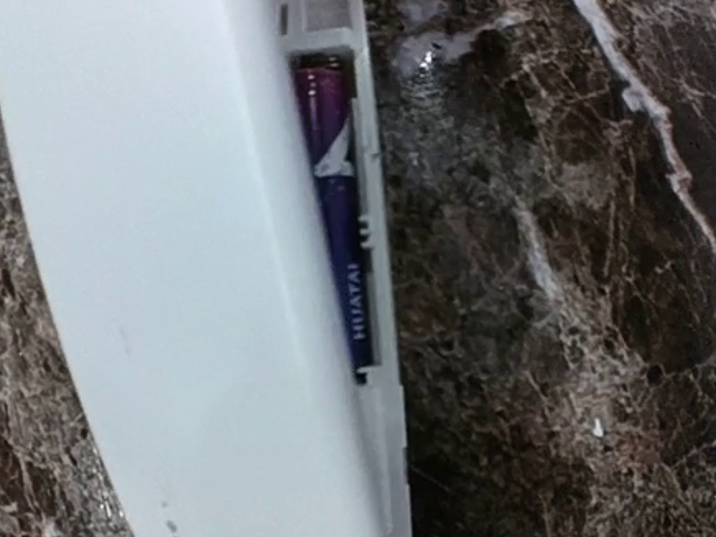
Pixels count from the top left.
- line length the spot at pixel [568, 203] to the spot at pixel [657, 216] (inches): 0.7
- line length the spot at pixel [641, 463] to the spot at pixel [111, 506] (inches): 4.1
- the spot at pixel [534, 91] camera distance (inches): 3.8
